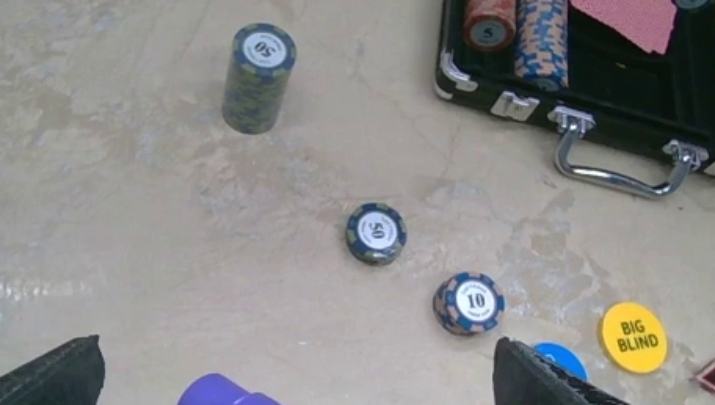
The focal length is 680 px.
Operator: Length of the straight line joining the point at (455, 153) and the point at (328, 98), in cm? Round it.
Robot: 10 cm
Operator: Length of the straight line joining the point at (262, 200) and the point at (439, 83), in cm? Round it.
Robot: 16 cm
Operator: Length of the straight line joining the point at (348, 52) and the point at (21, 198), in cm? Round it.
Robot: 25 cm
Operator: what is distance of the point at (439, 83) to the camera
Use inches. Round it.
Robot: 20 in
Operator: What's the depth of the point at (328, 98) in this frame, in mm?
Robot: 493 mm
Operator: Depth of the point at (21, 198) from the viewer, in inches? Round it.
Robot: 16 in
